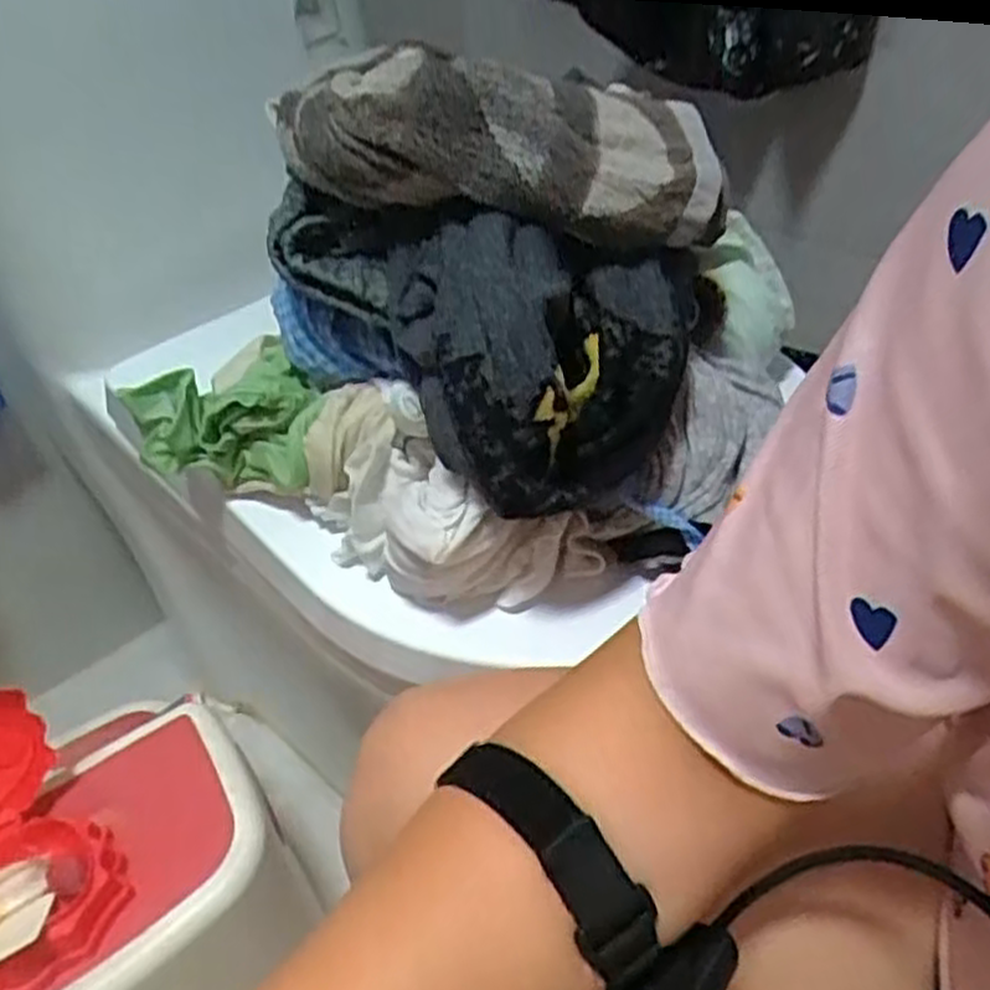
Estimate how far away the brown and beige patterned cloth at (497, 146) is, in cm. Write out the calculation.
Endpoints: (268, 106), (725, 180)
Actual span ≈ 21.1 cm
Span in the image = √((725 - 268)² + (180 - 106)²) = 463 px
Focal length ≈ 910 px
Depth = focal length × actual span / span in the image = 910 × 21.1 / 463 = 41.5 cm
